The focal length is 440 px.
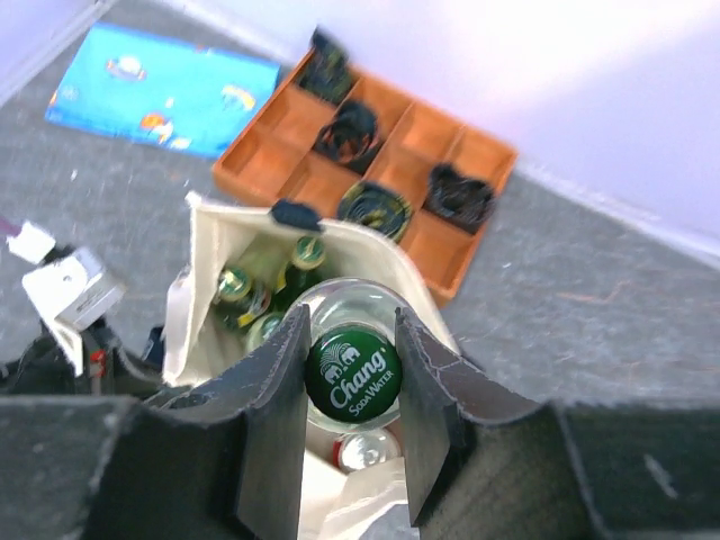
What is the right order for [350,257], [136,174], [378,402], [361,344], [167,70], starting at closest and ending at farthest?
[378,402], [361,344], [350,257], [136,174], [167,70]

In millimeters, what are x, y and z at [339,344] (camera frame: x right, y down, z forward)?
(-5, 19, 113)

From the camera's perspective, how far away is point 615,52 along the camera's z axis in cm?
49.4

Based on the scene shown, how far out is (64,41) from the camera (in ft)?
2.137

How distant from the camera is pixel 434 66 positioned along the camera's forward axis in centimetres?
60.0

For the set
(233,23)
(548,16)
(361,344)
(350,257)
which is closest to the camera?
(361,344)

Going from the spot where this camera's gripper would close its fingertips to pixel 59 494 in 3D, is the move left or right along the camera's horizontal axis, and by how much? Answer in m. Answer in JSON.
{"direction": "left", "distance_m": 0.019}

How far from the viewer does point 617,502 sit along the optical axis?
1.18 inches

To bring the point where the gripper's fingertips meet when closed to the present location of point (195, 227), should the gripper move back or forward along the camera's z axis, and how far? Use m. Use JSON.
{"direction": "forward", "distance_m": 0.172}

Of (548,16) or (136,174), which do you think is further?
(136,174)

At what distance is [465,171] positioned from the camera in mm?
667

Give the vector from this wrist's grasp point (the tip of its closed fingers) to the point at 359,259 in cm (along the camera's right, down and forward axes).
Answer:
(0.1, -2.8, 24.2)

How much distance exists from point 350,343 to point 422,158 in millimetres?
553

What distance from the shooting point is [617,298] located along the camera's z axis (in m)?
0.628

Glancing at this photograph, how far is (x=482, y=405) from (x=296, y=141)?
2.007 ft

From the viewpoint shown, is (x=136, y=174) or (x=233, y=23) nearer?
(x=136, y=174)

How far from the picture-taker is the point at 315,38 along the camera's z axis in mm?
616

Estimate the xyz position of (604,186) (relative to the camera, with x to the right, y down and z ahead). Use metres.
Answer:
(0.372, -0.129, 0.662)

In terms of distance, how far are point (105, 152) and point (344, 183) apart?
0.329 meters

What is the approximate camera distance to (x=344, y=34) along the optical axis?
2.021 feet

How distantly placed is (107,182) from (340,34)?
0.379m

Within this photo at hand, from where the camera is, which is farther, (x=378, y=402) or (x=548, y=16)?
(x=548, y=16)

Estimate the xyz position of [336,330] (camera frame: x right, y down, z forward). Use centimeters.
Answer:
(-0.6, 1.6, 11.8)

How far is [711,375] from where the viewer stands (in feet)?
1.984

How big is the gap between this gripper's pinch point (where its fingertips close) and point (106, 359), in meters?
0.234

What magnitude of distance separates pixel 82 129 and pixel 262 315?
16.13 inches

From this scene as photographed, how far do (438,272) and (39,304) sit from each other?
447 millimetres
